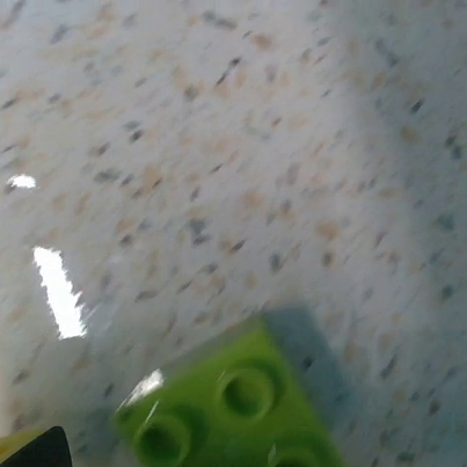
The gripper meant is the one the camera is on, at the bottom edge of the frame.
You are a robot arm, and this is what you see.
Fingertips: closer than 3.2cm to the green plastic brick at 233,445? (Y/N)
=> Y
